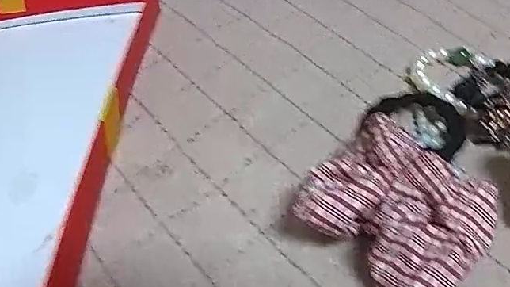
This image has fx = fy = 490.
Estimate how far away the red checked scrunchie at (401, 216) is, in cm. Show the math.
Real size ≈ 7.3 cm
Edges: (331, 157), (470, 267)
Apparent size = √((470 − 331)² + (267 − 157)²) = 177 px
Distance from the camera = focal length × real size ÷ apparent size = 490 × 7.3 ÷ 177 = 20.2 cm
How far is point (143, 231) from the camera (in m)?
0.22
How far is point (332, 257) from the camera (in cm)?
20.9
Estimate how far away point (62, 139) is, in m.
0.25
